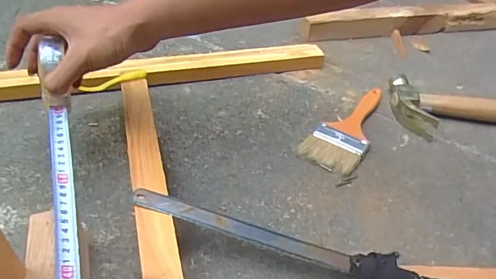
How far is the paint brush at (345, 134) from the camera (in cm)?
57.6
